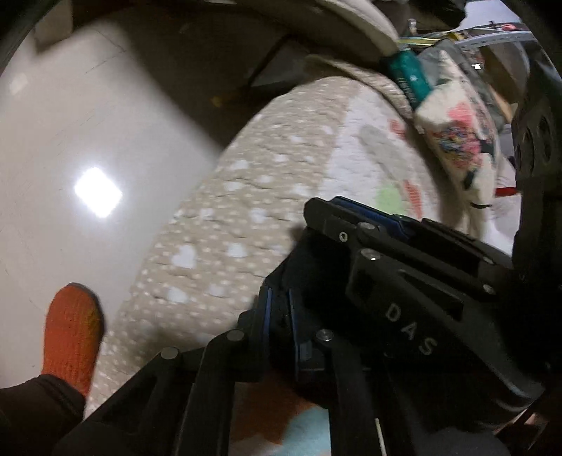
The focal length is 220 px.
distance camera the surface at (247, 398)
10.6 centimeters
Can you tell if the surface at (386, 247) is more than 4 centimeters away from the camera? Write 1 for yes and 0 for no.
1
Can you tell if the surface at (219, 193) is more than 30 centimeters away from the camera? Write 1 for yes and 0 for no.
0
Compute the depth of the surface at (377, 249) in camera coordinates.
8.9 centimeters
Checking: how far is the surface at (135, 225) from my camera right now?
35.4 centimeters
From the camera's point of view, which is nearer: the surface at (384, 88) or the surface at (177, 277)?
the surface at (177, 277)
